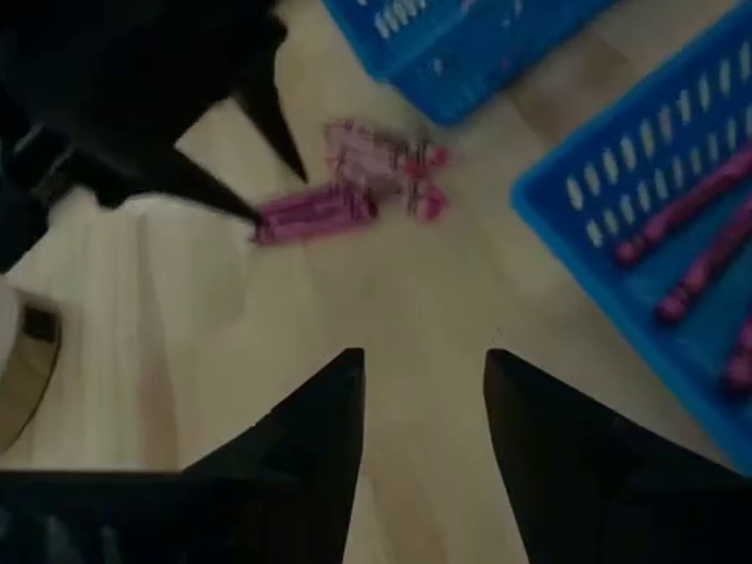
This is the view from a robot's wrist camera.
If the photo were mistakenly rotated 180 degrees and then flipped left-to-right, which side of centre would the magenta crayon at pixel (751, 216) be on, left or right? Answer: right
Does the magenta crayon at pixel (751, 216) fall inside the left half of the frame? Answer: no
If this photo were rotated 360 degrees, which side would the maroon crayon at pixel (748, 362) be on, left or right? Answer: right
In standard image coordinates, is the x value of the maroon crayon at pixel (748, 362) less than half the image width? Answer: no
